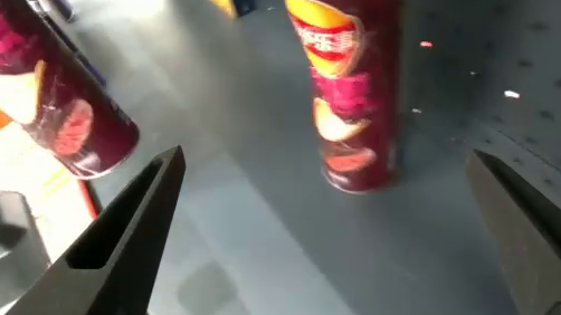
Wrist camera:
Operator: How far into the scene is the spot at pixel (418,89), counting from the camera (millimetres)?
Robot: ~317mm
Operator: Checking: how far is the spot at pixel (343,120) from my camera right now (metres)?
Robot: ~0.251m
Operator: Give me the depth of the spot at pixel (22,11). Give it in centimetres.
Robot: ~22.0cm
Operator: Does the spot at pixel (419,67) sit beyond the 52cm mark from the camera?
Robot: no
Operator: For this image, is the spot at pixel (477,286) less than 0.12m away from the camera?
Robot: no
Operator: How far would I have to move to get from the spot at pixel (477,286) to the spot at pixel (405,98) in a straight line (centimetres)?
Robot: ~17.4cm
